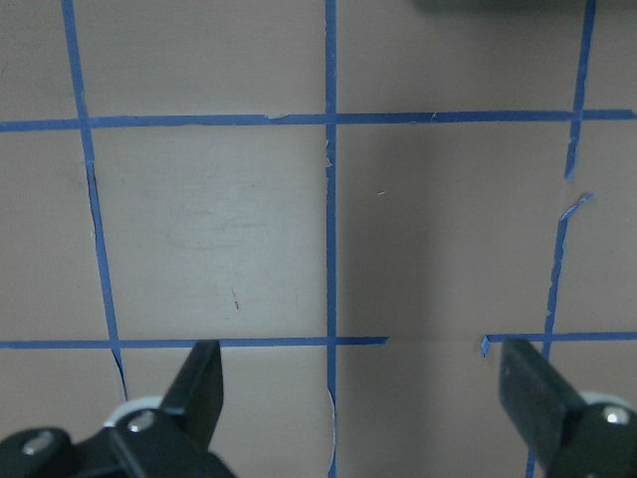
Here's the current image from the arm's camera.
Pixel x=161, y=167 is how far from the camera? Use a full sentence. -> Pixel x=161, y=167 lies at roughly 0.456 meters from the camera.
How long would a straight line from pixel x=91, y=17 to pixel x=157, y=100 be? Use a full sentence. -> The vector from pixel x=91, y=17 to pixel x=157, y=100 has a length of 0.091 meters.
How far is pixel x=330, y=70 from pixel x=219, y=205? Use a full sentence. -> The vector from pixel x=330, y=70 to pixel x=219, y=205 has a length of 0.170 meters.
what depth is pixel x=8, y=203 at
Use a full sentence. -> The camera is separated from pixel x=8, y=203 by 0.466 meters.
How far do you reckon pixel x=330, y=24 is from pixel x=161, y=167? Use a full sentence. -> The vector from pixel x=330, y=24 to pixel x=161, y=167 has a length of 0.211 meters.
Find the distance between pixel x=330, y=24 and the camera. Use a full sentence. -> Pixel x=330, y=24 sits 0.425 meters from the camera.
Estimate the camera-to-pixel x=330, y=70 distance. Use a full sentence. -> Pixel x=330, y=70 is at a depth of 0.435 meters.
